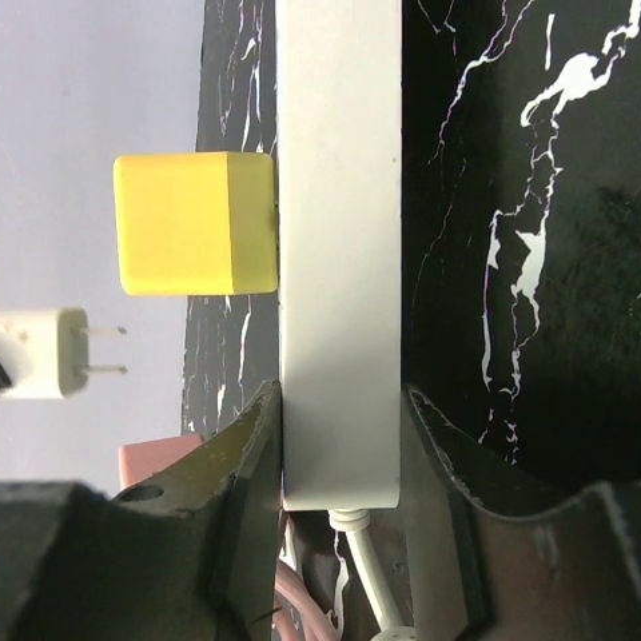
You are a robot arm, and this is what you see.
If a push sent the yellow adapter sliding toward the white power strip, which direction would it head from the camera's viewpoint, left or right?
Right
From the camera's view, which side of the yellow adapter should you push, left or right, to slide it away from the white power strip?
Right
